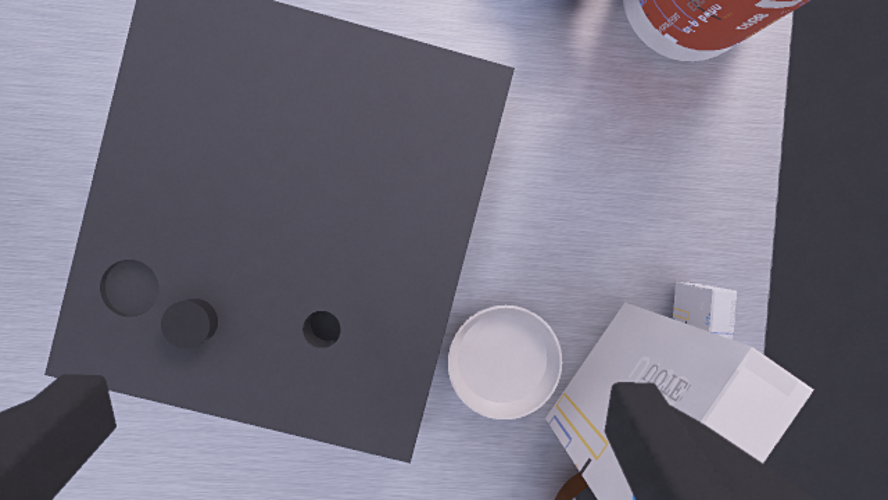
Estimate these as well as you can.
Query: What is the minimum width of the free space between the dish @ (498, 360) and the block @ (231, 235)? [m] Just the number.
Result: 0.006
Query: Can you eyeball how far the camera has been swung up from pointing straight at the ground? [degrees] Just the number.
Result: 3
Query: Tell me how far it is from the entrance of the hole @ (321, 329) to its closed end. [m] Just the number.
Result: 0.015
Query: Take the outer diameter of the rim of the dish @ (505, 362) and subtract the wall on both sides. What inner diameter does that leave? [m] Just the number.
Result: 0.053
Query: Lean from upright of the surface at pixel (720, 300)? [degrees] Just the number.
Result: 88
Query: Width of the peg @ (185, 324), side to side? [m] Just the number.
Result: 0.019
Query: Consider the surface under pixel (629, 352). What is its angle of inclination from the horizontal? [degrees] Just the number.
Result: 90
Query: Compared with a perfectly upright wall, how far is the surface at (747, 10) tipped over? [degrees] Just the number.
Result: 0
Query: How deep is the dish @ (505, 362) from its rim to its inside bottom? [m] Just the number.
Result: 0.009
